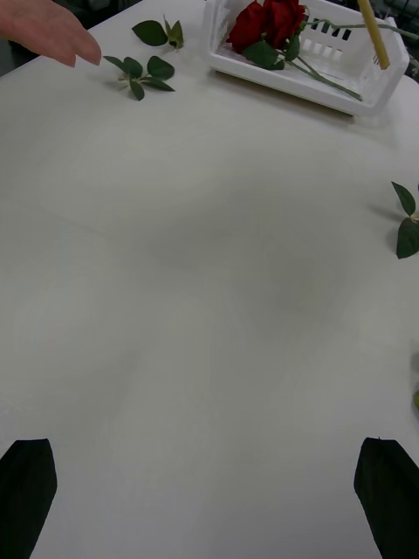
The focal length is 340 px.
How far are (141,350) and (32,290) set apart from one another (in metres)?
0.119

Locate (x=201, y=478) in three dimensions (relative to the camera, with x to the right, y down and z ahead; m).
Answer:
(-0.005, 0.151, 0.258)

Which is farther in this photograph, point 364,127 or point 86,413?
point 364,127

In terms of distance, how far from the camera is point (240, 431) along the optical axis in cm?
28.3

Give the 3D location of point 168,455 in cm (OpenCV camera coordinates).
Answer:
(-3.0, 13.6, 26.2)

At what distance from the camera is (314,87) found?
0.623 metres

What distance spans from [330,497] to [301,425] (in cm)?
5.6

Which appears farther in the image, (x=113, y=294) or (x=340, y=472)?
(x=113, y=294)

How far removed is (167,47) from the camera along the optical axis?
2.274ft

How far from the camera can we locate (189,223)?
0.413 metres

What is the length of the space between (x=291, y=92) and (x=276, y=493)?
0.648m

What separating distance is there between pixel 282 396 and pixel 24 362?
8.79 inches

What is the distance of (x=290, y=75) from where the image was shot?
0.713 m

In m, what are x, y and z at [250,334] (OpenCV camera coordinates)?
(0.042, 0.054, 0.340)

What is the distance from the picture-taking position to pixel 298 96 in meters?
0.642

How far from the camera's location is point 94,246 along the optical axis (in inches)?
14.34

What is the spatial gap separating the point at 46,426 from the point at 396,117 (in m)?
0.843

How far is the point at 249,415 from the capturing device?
293 millimetres

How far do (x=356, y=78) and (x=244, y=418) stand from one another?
0.806 meters

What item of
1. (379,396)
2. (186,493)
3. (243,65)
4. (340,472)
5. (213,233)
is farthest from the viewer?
(243,65)

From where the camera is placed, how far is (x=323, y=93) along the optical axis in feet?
2.056

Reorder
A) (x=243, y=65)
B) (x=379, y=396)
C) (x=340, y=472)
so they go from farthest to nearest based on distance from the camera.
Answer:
1. (x=243, y=65)
2. (x=379, y=396)
3. (x=340, y=472)

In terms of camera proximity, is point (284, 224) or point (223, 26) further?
point (223, 26)
